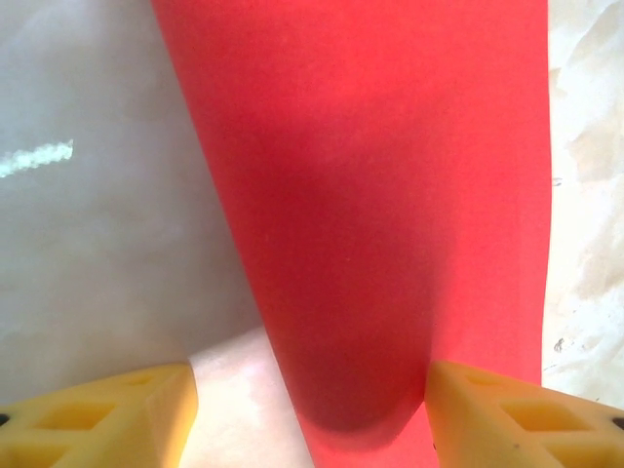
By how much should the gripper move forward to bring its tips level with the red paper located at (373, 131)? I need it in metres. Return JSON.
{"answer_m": 0.013}

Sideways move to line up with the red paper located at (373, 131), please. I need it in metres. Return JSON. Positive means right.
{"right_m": 0.013}

